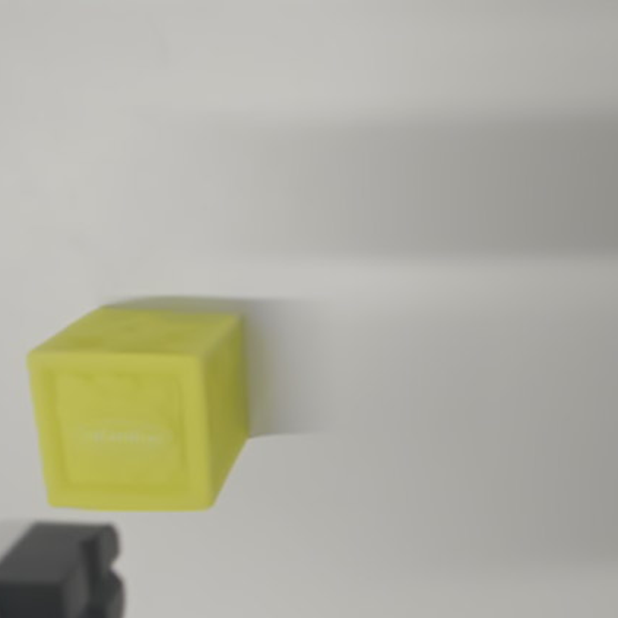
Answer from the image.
<question>What's the minimum gripper opening that fits around the small yellow plastic cube in inches?</question>
<answer>2.8 in</answer>
<question>What distance separates the small yellow plastic cube from the camera in inches?</question>
<answer>9.3 in</answer>
